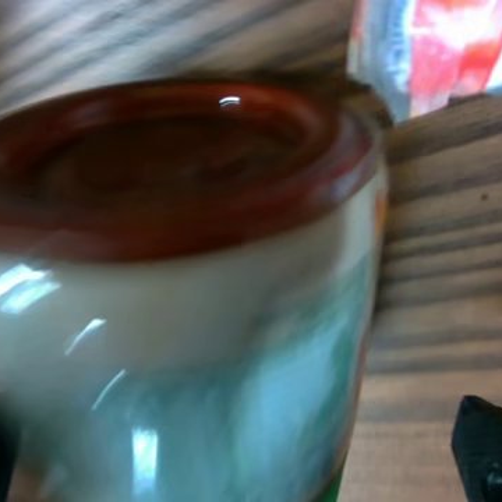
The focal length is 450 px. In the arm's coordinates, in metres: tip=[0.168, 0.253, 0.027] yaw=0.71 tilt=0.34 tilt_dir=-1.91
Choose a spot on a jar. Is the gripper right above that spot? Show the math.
Jar: pixel (175, 402)
Where the gripper would land: (238, 410)
Offset right in the picture: about -0.012 m
Offset up in the picture: about 0.003 m
Picture right, in the arm's axes = (cos(yaw), sin(yaw)) = (cos(0.71), sin(0.71)) = (0.758, 0.652)
Picture up, in the arm's axes = (-sin(yaw), cos(yaw)) = (-0.652, 0.758)
Move = offset right * picture right + offset up * picture up = -0.012 * (0.758, 0.652) + 0.003 * (-0.652, 0.758) = (-0.011, -0.006) m
Target = tip + move = (0.168, 0.253) + (-0.011, -0.006) = (0.157, 0.247) m
Length of the move = sqrt((-0.011)^2 + (-0.006)^2) = 0.013 m
Lined up (within 0.02 m)? 0.013 < 0.02, so yes
